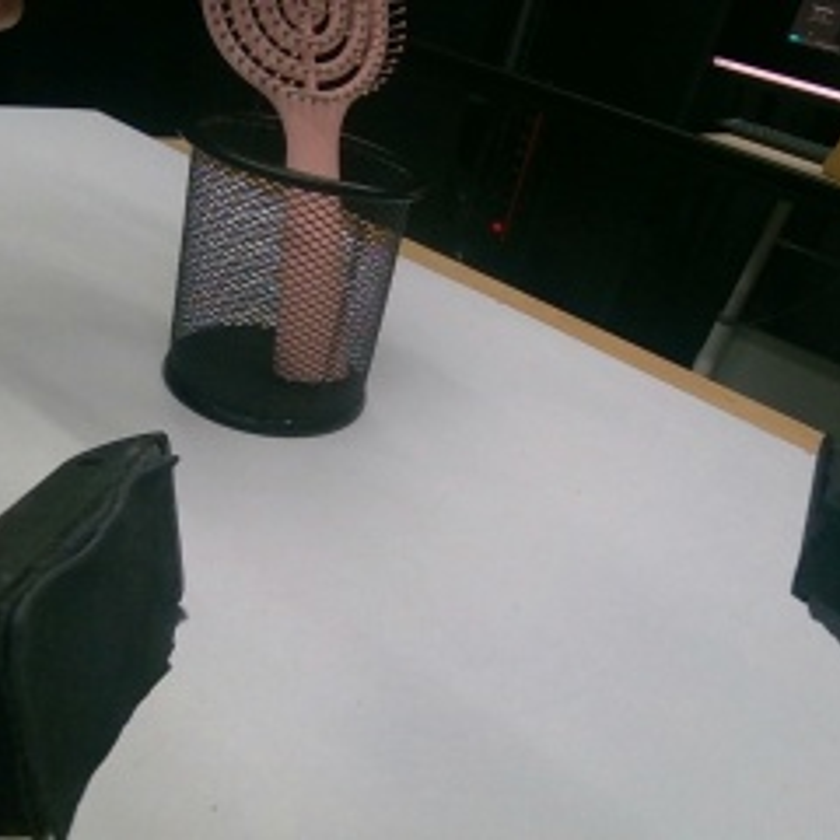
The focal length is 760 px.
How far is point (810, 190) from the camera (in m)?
1.018
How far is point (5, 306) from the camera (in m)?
0.318
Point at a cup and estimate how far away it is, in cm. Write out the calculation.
Position in the image: (285, 285)
Endpoints: (179, 257), (384, 301)
Apparent size = √((384 - 179)² + (301 - 257)²) = 210 px
Real size ≈ 7.5 cm
Depth = focal length · real size / apparent size = 760 · 7.5 / 210 = 27.1 cm
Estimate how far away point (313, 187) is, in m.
0.240
